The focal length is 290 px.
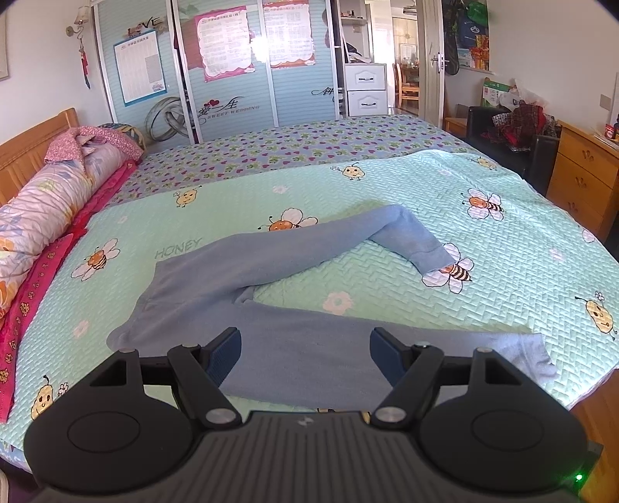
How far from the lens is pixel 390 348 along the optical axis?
0.110 meters

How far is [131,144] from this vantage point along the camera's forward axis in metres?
1.179

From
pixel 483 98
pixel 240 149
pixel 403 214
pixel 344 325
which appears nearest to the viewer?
pixel 344 325

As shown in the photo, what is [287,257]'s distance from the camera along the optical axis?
55.4 centimetres

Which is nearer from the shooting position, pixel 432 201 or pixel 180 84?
pixel 432 201

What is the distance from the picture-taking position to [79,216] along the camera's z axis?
0.842 meters

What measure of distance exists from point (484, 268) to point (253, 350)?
1.516 ft

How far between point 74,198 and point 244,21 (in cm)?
185.4

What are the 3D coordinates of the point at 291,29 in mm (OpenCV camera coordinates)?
(-112, -1834, 1708)

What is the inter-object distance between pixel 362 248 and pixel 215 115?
6.783ft

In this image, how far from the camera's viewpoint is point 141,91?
1.769m

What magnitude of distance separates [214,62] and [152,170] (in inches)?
49.46

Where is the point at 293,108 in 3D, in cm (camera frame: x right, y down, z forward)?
(-9.9, -127.6, 214.3)

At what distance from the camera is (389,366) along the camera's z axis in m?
0.110

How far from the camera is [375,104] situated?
2147 millimetres

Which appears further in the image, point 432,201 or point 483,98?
point 483,98

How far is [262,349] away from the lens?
417 millimetres

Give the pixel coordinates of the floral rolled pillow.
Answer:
[43,209]
